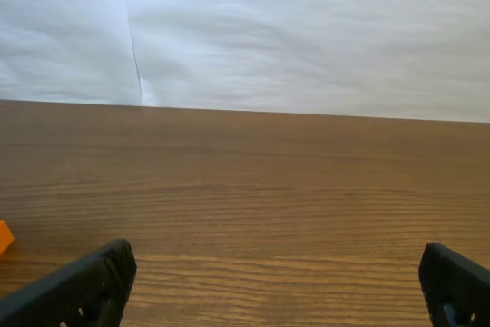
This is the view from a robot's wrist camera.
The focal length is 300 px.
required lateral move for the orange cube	left
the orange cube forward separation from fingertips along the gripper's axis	6 inches
